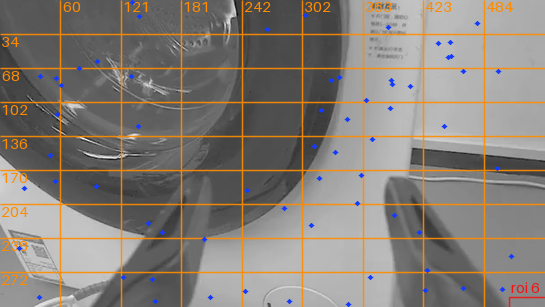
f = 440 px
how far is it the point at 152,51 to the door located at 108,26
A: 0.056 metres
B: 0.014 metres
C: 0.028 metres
A
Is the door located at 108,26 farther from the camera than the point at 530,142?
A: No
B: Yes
A
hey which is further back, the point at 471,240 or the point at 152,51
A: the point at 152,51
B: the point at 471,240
B
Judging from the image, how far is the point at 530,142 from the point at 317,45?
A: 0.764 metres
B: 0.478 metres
A
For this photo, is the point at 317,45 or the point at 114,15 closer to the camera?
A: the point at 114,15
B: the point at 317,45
B
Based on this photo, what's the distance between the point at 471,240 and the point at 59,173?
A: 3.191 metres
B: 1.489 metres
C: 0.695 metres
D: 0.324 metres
C
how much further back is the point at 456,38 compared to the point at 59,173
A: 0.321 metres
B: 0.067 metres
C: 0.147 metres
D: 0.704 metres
A
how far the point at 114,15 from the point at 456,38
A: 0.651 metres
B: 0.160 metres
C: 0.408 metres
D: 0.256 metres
A
